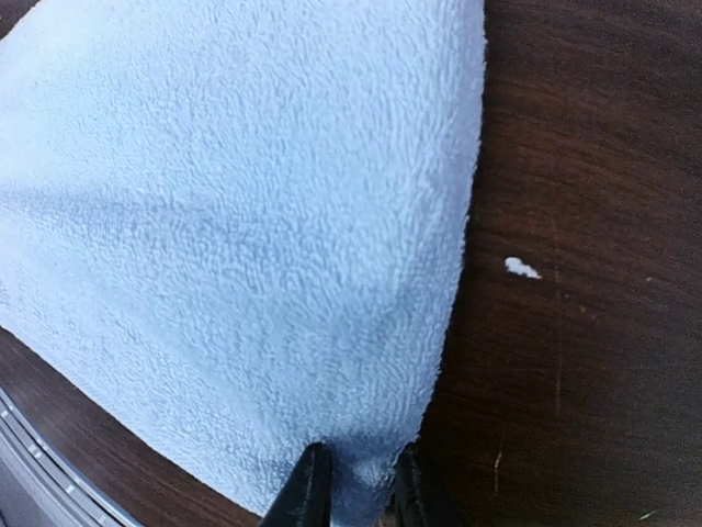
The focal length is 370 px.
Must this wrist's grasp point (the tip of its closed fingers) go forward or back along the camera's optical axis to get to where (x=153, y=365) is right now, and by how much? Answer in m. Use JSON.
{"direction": "forward", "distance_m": 0.020}

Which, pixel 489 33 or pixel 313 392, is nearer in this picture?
pixel 489 33

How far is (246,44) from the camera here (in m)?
0.09

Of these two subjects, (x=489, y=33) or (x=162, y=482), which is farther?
(x=162, y=482)

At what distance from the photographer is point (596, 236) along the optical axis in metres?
0.07

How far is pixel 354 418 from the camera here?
0.294 feet

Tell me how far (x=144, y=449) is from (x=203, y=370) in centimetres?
6.9

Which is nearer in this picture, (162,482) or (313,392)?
(313,392)

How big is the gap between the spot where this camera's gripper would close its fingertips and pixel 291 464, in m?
0.02

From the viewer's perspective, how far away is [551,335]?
0.08m

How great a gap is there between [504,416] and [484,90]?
0.08 metres

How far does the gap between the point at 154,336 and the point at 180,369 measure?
14 mm

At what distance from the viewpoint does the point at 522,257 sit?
3.04 inches

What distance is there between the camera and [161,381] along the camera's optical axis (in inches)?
4.42

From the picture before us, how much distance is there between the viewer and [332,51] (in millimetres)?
81

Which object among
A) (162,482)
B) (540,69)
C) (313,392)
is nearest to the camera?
(540,69)

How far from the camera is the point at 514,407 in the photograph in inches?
3.22

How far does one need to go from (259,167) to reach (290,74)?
2.5cm

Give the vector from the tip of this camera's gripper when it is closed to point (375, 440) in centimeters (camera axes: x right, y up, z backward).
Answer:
(0.3, 0.9, 0.4)

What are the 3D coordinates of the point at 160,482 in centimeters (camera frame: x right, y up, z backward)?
(-8.7, -9.8, -12.9)

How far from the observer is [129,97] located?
0.333 ft

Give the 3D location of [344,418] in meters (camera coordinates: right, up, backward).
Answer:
(-0.003, -0.041, -0.091)

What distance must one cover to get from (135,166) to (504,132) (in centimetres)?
10.8

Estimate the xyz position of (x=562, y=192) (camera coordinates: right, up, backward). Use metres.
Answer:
(0.045, 0.015, -0.073)

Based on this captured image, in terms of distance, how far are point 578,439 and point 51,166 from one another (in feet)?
0.69

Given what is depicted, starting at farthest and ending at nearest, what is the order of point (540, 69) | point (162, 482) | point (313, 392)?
point (162, 482), point (313, 392), point (540, 69)

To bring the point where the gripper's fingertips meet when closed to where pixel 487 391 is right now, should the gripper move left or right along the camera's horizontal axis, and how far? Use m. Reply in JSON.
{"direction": "right", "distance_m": 0.030}
